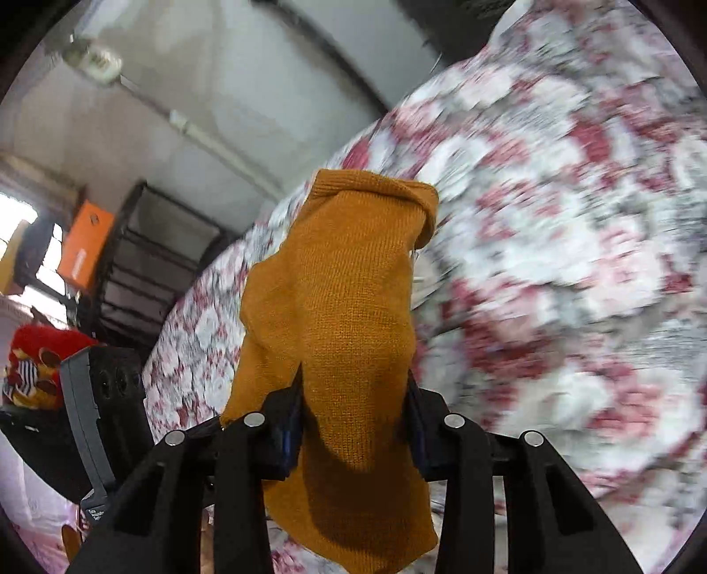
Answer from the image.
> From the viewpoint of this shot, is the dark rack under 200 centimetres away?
Yes.
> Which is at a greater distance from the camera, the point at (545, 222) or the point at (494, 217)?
It would be the point at (494, 217).
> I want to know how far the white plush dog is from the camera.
I can't spot any white plush dog.
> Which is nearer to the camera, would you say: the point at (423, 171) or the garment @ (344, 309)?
The garment @ (344, 309) sits closer.
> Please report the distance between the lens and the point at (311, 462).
Somewhere near 9.1 centimetres.
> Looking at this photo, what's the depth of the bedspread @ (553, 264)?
Roughly 18.7 centimetres.
